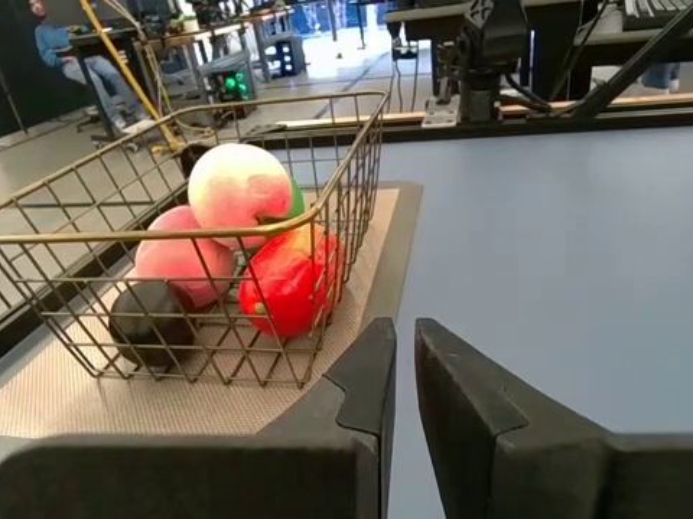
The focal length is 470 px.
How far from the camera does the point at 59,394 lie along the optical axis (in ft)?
1.084

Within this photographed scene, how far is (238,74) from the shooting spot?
14.428 ft

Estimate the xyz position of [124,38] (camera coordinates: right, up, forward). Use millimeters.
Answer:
(-1717, 1719, 3668)

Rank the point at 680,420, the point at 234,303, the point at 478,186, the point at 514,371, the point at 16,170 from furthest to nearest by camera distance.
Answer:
the point at 16,170 → the point at 478,186 → the point at 234,303 → the point at 514,371 → the point at 680,420

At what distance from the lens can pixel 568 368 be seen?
11.28 inches

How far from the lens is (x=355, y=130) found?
0.761 m

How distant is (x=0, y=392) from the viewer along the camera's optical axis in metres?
0.339

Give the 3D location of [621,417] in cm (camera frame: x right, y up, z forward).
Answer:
(15.2, -8.7, 25.1)

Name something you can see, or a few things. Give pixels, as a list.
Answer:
- basket (184,274)

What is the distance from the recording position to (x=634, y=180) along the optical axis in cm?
50.0

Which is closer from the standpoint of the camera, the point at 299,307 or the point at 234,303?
the point at 299,307

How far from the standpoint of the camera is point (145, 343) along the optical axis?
31.8 cm

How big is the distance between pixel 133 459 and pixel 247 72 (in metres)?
4.870

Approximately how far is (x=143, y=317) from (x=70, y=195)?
3219mm

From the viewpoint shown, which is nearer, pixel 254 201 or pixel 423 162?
pixel 254 201

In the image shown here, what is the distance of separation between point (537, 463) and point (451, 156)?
2.045 feet

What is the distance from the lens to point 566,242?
0.411 metres

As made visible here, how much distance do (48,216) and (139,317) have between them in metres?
2.823
